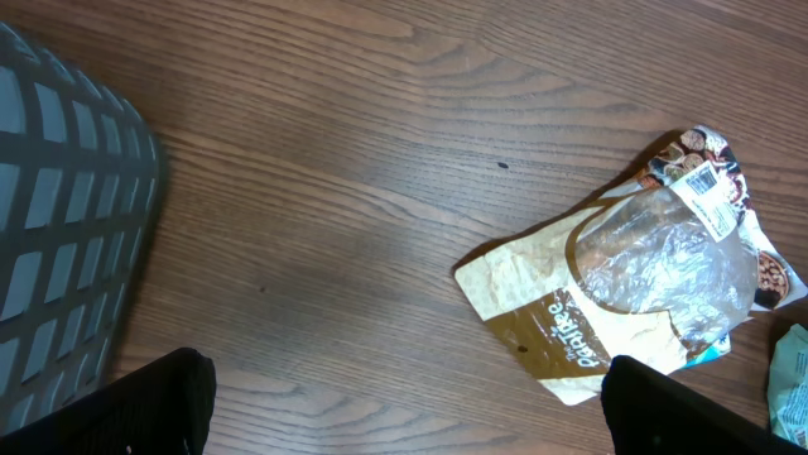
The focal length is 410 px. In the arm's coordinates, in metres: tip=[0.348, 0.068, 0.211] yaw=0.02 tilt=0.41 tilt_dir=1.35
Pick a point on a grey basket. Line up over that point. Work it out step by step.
Grey basket: pixel (82, 158)
Where the gripper would land: (374, 257)
Offset right in the picture ≈ -0.135 m
Offset up in the picture ≈ 0.060 m
Picture right, in the arm's axes = (cos(yaw), sin(yaw)) = (cos(0.02), sin(0.02)) = (1.000, 0.020)
Picture up, in the arm's axes = (-sin(yaw), cos(yaw)) = (-0.020, 1.000)
Move = offset right × picture right + offset up × picture up = -0.135 × (1.000, 0.020) + 0.060 × (-0.020, 1.000) = (-0.136, 0.057) m
Target = tip + move = (0.348, 0.068) + (-0.136, 0.057) = (0.212, 0.125) m
Length of the move = √((-0.136)² + 0.057²) = 0.147 m
Lined up before the move (within 0.02 m)? 0.147 ≥ 0.02, so no
